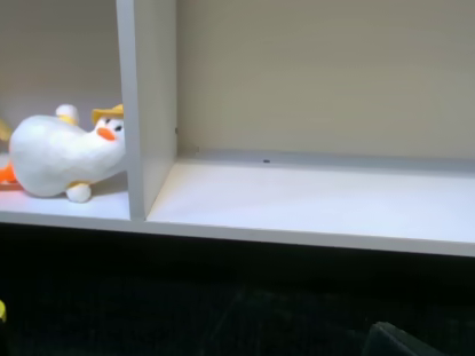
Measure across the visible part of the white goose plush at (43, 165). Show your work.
Physical span ≈ 7.4 cm
Endpoints: (43, 116), (43, 196)
Span in pixels = 196 - 116 = 80 px
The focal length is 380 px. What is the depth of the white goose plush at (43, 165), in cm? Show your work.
Depth = focal length × physical span / span in pixels = 380 × 7.4 / 80 = 35.1 cm
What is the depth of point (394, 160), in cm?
45.6
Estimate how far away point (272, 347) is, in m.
0.312
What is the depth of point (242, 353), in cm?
30.7
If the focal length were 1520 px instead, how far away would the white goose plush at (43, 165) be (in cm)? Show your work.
Depth = focal length × physical span / span in pixels = 1520 × 7.4 / 80 = 140.6 cm
